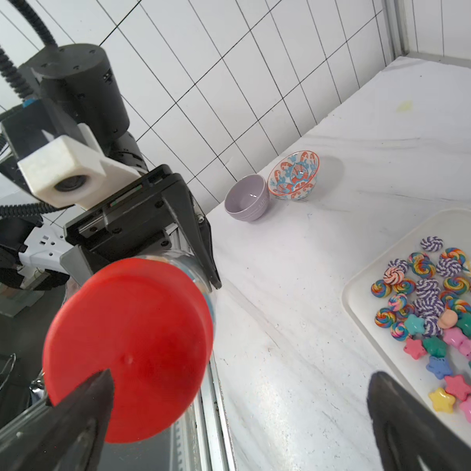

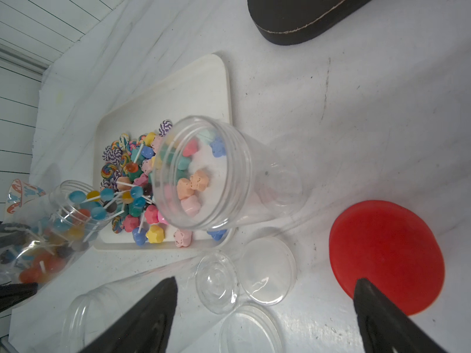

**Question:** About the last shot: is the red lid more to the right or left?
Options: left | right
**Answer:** right

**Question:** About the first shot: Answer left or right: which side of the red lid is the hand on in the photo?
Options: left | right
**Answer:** right

